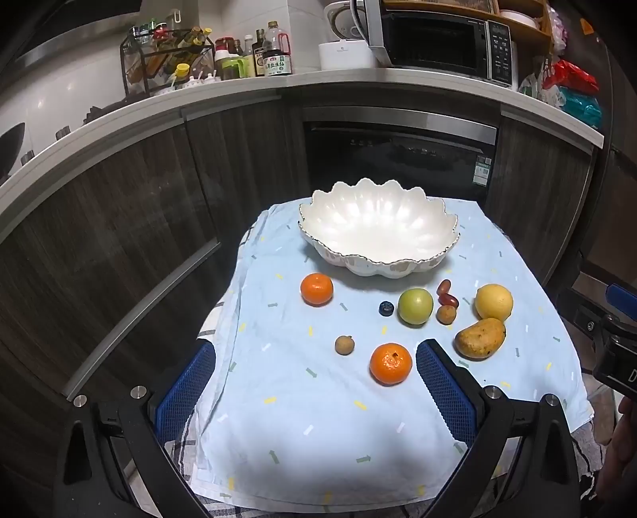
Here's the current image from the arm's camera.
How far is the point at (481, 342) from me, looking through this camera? That's 23.7cm.
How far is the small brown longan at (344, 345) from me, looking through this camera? That's 27.7cm.
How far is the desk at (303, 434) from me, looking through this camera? That's 21.2cm.
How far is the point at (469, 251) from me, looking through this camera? That's 40.6cm.
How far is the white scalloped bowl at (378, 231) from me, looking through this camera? That's 46.8cm.
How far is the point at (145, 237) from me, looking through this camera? That's 42.0cm.
